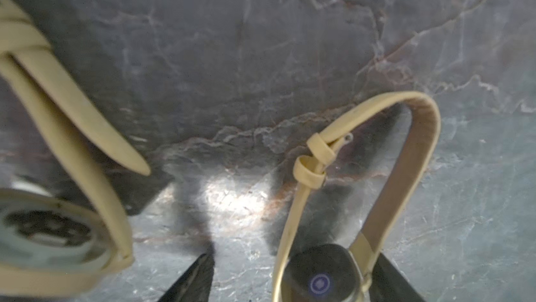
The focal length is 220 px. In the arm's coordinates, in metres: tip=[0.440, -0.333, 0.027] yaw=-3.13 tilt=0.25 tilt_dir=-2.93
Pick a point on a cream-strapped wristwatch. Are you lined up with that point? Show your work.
Cream-strapped wristwatch: pixel (319, 286)
Spot straight below the gripper: (289, 266)
Offset right in the picture ≈ 0.010 m
Offset up in the picture ≈ 0.000 m
Picture right, in the arm's axes = (cos(yaw), sin(yaw)) = (cos(-3.13), sin(-3.13)) = (-1.000, -0.012)
Picture up, in the arm's axes = (-sin(yaw), cos(yaw)) = (0.012, -1.000)
Move = offset right * picture right + offset up * picture up = 0.010 * (-1.000, -0.012) + 0.000 * (0.012, -1.000) = (-0.010, 0.000) m
New position = tip + move = (0.440, -0.333) + (-0.010, 0.000) = (0.430, -0.333) m
Length of the move = sqrt((-0.010)^2 + 0.000^2) = 0.010 m
Lined up (within 0.02 m)? 0.010 < 0.02, so yes
